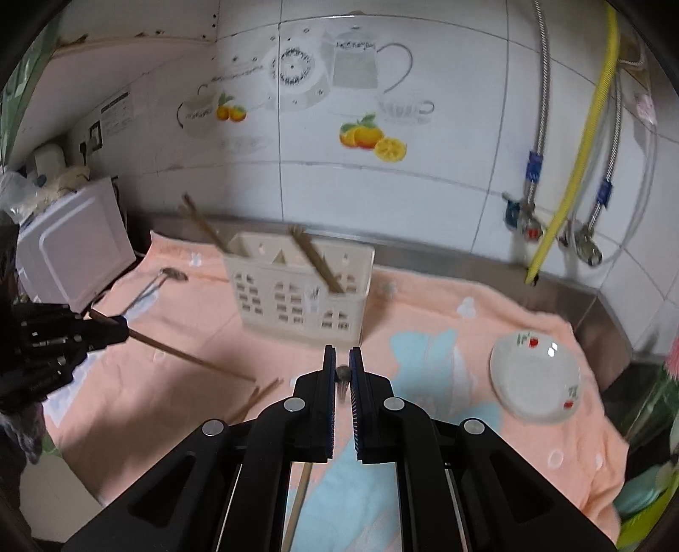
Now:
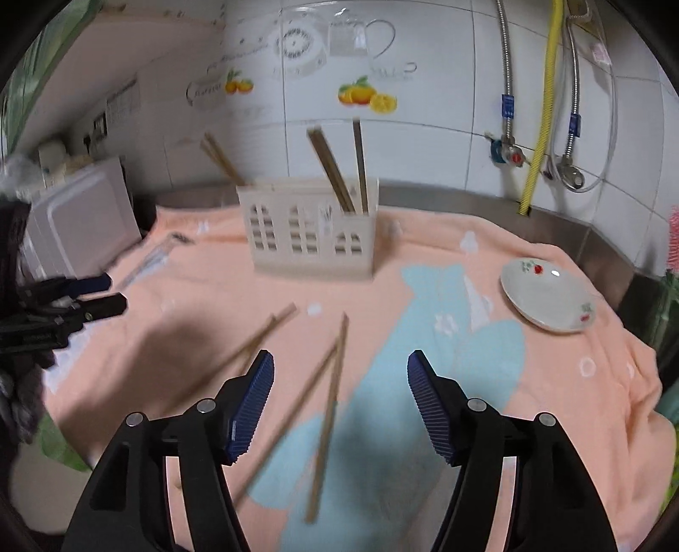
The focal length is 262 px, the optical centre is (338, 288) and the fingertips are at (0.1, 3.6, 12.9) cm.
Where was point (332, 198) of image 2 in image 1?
[320, 281]
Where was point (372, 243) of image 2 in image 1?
[361, 316]
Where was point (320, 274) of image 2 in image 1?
[306, 341]
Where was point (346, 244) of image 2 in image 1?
[333, 320]
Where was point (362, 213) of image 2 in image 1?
[350, 295]
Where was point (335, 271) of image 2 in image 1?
[321, 340]
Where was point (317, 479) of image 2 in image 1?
[288, 540]
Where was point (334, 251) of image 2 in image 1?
[320, 325]
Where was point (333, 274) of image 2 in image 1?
[319, 342]
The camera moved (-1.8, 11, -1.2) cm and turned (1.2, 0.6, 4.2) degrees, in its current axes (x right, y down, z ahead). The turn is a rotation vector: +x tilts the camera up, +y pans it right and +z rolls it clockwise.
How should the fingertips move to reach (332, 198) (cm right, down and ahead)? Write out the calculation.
Match in image 1: (320, 281)
Lens distortion: small
Corrected for the turn = (320, 281) rotated by (-1.2, -0.6, -4.2) degrees = (317, 288)
Shift in y = 288 − 198 = 90 px
Pixels from centre = 288 − 288 = 0 px
Depth = (focal length × move down − pixels from centre × move ahead) ÷ shift = (262 × 11 − 0 × (-1.2)) ÷ 90 = (2882 − 0) ÷ 90 = 2882 ÷ 90 = 32.0 cm
Right of the camera ≈ -0.8 cm
Down from the camera ≈ -11.5 cm
Offset = (right, down, depth) − fingertips = (-0.8, -11.5, 32.0) − (0.1, 3.6, 12.9) = (-0.9, -15.1, 19.1) cm
Would the fingertips close on that exact spot? no
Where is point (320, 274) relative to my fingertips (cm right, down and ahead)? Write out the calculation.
Match in image 1: (306, 341)
Lens distortion: small
Corrected for the turn = (306, 341) rotated by (-1.2, -0.6, -4.2) degrees = (307, 349)
Shift in y = 349 − 274 = 75 px
Pixels from centre = 349 − 288 = 61 px
Depth = (focal length × move down − pixels from centre × move ahead) ÷ shift = (262 × 11 − 61 × (-1.2)) ÷ 75 = (2882 − (-73.2)) ÷ 75 = 2955.2 ÷ 75 = 39.4 cm
Right of the camera = (x − centre x) × depth ÷ focal length = (320 − 338) × 39.4 ÷ 262 = -2.7 cm
Down from the camera = (y − centre y) × depth ÷ focal length = (274 − 288) × 39.4 ÷ 262 = -2.1 cm
Offset = (right, down, depth) − fingertips = (-2.7, -2.1, 39.4) − (0.1, 3.6, 12.9) = (-2.8, -5.7, 26.5) cm
Would the fingertips close on that exact spot? no
